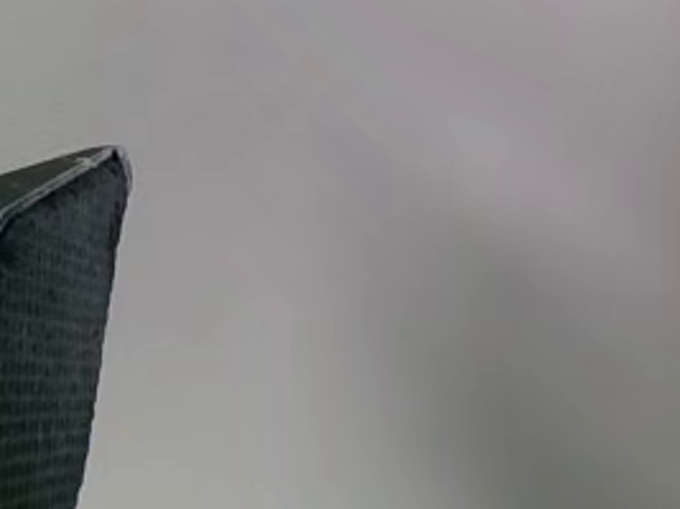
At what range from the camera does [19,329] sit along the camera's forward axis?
0.074 meters

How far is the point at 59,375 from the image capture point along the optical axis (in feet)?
0.271

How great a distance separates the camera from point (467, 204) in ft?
0.644

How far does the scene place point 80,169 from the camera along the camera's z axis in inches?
3.56

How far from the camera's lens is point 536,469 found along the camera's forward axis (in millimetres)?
170
